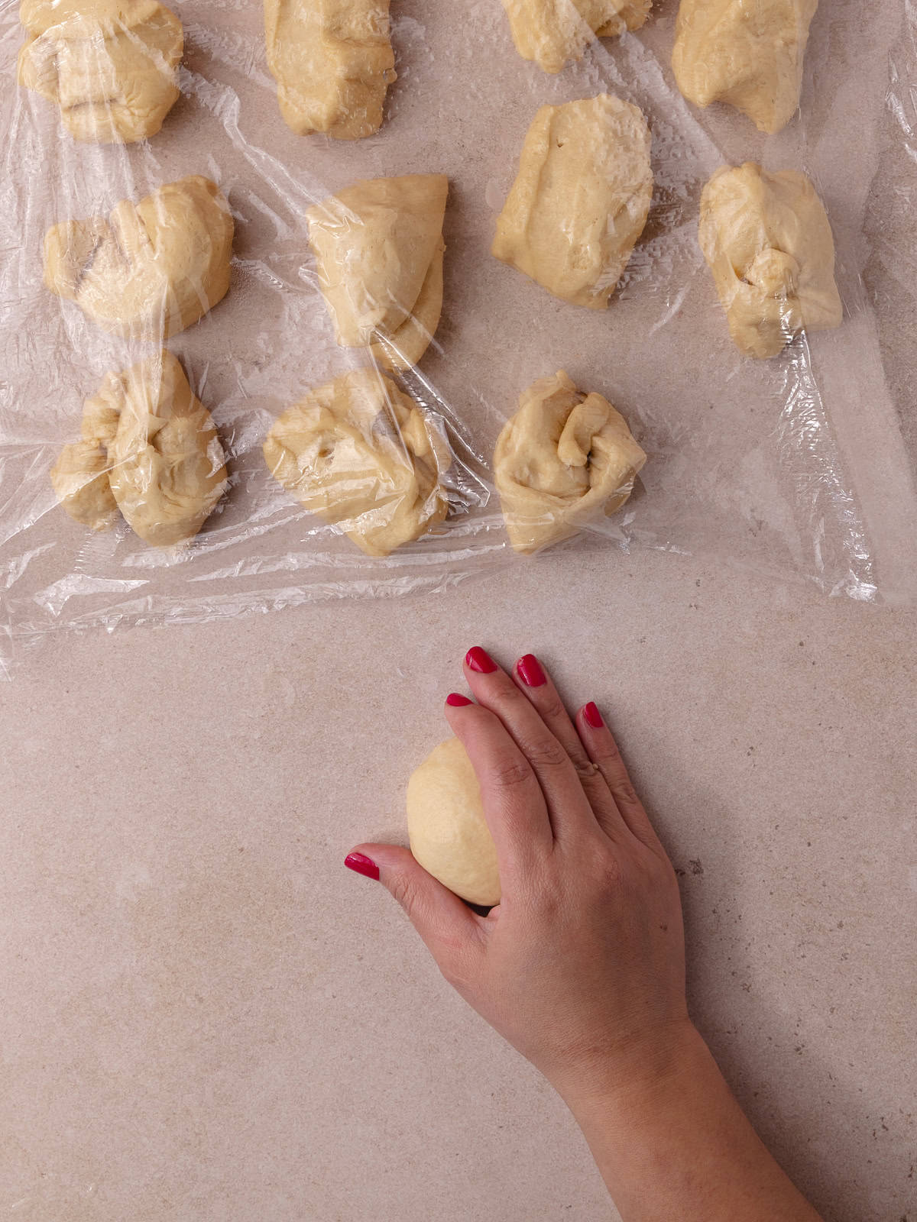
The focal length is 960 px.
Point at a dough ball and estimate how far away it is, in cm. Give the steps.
Position in the image: (769, 257)
Edges: (745, 164), (789, 340)
Apparent size = sqrt((789 - 745)^2 + (340 - 164)^2) = 181 px
Actual size: about 6.8 cm
Distance = focal length * actual size / apparent size = 960 * 6.8 / 181 = 36.1 cm
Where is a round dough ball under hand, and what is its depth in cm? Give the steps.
Position in the image: (452, 825)
Edges: (432, 751), (474, 903)
Apparent size = sqrt((474 - 432)^2 + (903 - 751)^2) = 158 px
Actual size: about 6.5 cm
Distance = focal length * actual size / apparent size = 960 * 6.5 / 158 = 39.5 cm
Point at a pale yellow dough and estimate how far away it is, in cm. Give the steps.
Position in the image: (578, 198)
Edges: (555, 296), (604, 93)
Apparent size = sqrt((604 - 555)^2 + (296 - 93)^2) = 209 px
Actual size: about 7.9 cm
Distance = focal length * actual size / apparent size = 960 * 7.9 / 209 = 36.3 cm
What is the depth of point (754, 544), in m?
0.388
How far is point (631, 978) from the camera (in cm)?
37.7
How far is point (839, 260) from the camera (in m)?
0.378
